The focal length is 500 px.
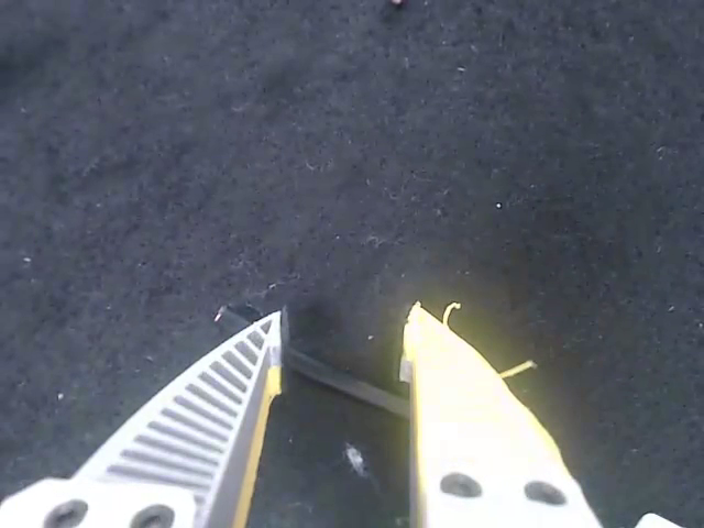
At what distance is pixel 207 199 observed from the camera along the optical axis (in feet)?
0.414

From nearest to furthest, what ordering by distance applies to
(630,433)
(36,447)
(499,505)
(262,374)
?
(499,505) → (262,374) → (36,447) → (630,433)

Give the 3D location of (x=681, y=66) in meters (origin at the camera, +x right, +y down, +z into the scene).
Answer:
(0.097, -0.054, 0.142)

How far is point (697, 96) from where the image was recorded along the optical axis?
0.469ft

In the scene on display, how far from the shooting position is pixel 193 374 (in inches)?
3.91

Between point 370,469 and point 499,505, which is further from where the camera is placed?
point 370,469

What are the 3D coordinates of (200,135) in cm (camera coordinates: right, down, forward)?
(-3.4, -3.0, 12.5)

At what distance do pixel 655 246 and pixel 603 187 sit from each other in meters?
0.023

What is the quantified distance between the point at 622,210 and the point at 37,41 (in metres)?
0.158

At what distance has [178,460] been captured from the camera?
3.17 inches

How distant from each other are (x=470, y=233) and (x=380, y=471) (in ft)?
0.225

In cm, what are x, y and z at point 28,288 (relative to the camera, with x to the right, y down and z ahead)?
(-7.5, 0.8, 12.2)

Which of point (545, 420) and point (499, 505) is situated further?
point (545, 420)

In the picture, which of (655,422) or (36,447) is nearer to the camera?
(36,447)

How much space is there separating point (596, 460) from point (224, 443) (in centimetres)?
11.4

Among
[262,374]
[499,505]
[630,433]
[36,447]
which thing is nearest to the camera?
[499,505]

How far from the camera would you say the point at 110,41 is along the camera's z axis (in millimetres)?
122

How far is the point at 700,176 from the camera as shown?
144 millimetres

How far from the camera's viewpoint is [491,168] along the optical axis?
0.443 ft

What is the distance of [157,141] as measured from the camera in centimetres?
12.4

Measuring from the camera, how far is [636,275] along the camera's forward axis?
143 millimetres

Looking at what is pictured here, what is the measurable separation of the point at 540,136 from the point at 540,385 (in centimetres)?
6.9
